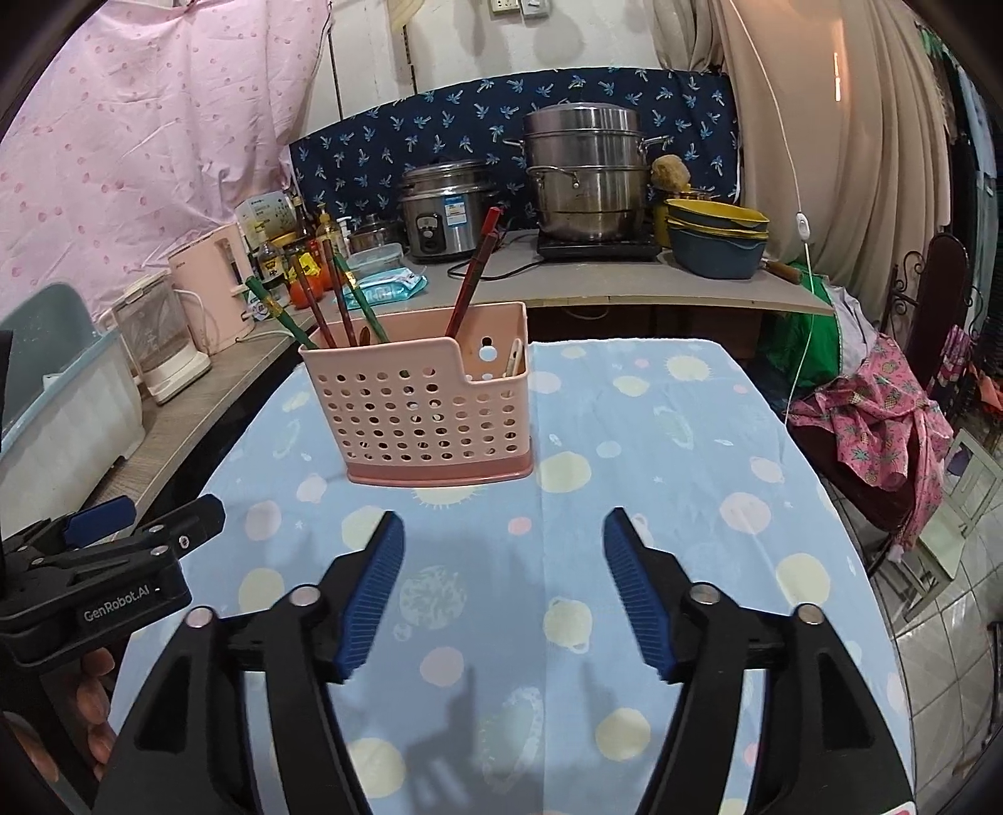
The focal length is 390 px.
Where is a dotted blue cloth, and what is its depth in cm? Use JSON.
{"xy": [506, 691], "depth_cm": 20.2}
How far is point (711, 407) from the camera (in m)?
0.401
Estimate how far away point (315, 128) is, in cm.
97.4
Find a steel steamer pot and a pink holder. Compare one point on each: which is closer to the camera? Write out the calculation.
Steel steamer pot: pixel (587, 151), depth ≈ 64.8 cm
Pink holder: pixel (426, 409), depth ≈ 30.7 cm
Depths: 30.7 < 64.8
Closer: pink holder
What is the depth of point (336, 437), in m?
0.338
